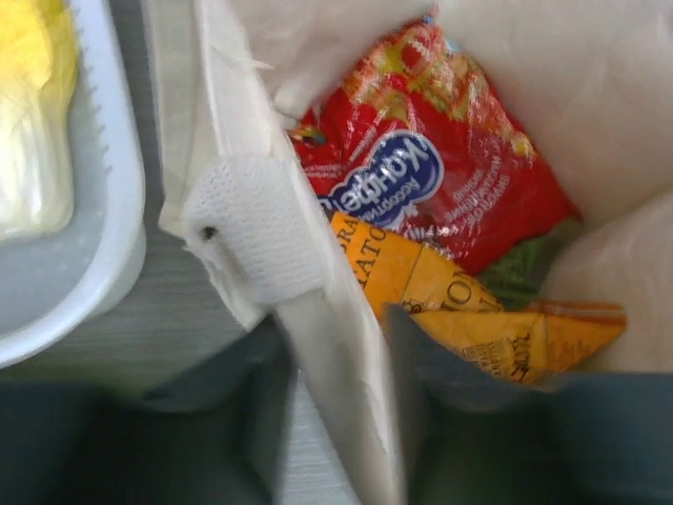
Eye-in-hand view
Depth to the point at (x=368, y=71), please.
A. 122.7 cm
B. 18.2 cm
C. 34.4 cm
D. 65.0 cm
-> C.
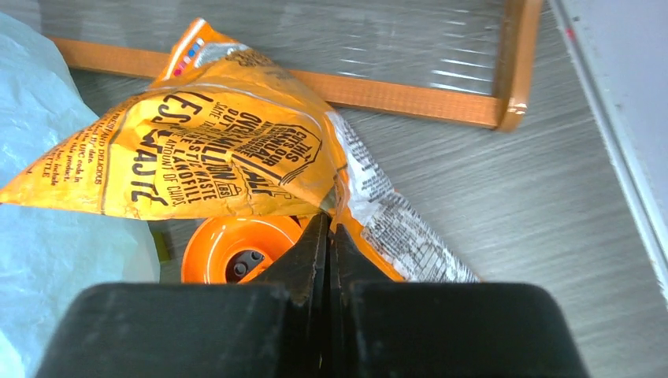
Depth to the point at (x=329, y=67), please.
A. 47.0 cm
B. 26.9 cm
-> B.
